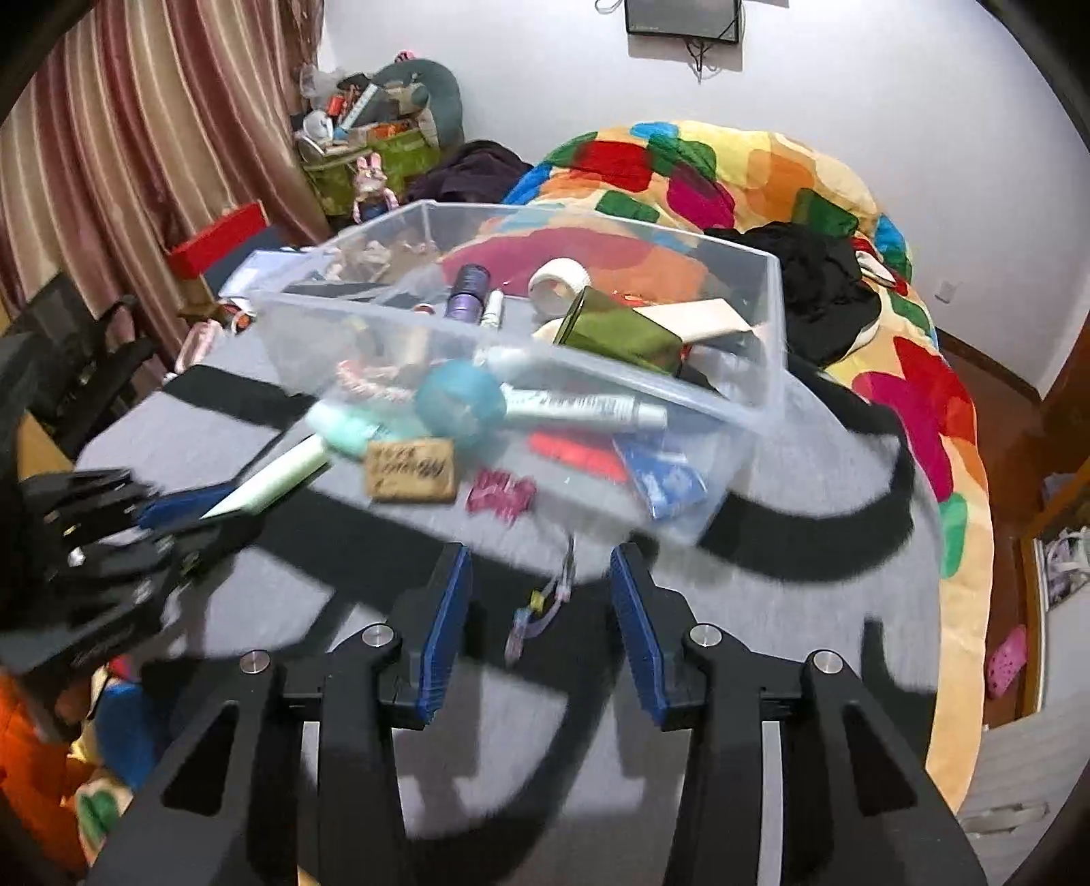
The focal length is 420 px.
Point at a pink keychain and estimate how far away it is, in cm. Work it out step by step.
Location: (501, 491)
Edge pixels: (471, 488), (530, 505)
Span in pixels = sqrt((530 - 471)^2 + (505 - 488)^2) = 61 px
True span ≈ 2.6 cm
Distance = focal length * true span / span in pixels = 420 * 2.6 / 61 = 17.9 cm
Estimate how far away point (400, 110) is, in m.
1.28
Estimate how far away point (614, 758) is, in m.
0.10
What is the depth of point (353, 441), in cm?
18.8
